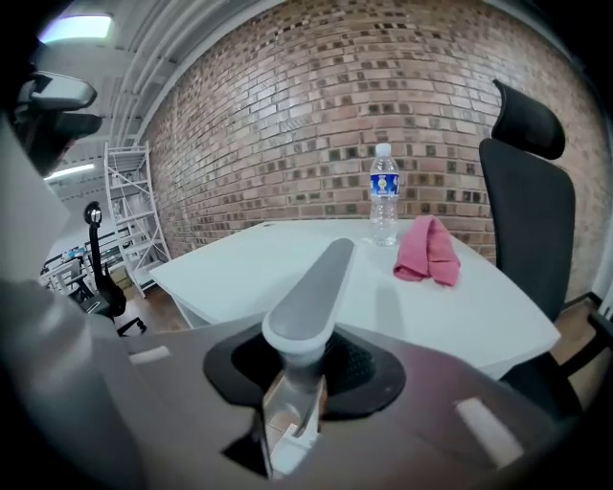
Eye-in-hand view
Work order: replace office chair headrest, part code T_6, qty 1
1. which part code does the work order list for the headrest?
The work order lists part code T_6.
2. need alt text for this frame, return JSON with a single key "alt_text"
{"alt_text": "Wide-angle gripper view of a white table with a plastic bottle and a pink cloth, in front of a brick wall"}
3. How far away from the viewer does pixel <436, 277> sit (centimeters)?
Depth: 15.6 centimetres.
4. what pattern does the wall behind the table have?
It has rows of reddish-brown bricks with lighter mortar lines and some darker bricks mixed in.
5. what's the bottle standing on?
the white table
